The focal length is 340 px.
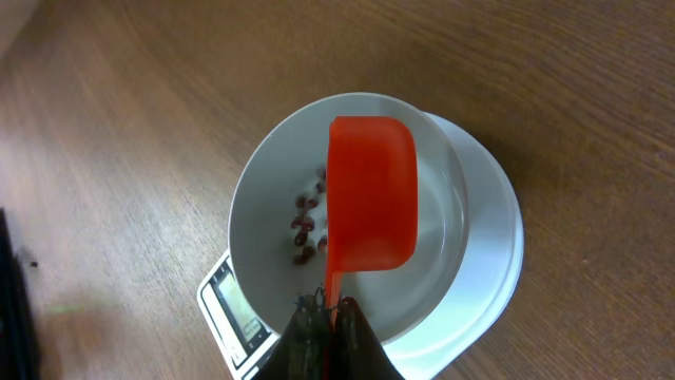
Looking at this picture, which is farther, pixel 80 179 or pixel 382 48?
pixel 80 179

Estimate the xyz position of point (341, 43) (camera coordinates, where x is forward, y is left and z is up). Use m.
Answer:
(0.298, -0.006, 0.127)

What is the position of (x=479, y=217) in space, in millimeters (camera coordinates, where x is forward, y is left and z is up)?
(170, -72, -14)

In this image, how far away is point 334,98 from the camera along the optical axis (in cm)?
17.2

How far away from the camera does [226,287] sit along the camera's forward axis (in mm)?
255

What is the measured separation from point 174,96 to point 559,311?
400 millimetres

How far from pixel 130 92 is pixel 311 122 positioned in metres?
0.36

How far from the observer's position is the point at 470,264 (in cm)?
16.8

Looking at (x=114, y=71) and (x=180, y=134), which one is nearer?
(x=180, y=134)

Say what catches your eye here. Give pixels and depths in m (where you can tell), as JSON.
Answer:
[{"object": "scoop", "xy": [368, 195]}, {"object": "bowl", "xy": [248, 190], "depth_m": 0.188}]

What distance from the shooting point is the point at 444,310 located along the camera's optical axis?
0.17 metres

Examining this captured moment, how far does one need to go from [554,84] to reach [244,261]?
0.21 meters

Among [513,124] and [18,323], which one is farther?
[18,323]

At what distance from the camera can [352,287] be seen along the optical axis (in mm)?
189

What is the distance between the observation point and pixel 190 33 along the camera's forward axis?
1.332 ft

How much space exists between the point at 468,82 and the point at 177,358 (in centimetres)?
31.2

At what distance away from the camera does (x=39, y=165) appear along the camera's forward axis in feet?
1.58

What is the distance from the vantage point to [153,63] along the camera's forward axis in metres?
0.42
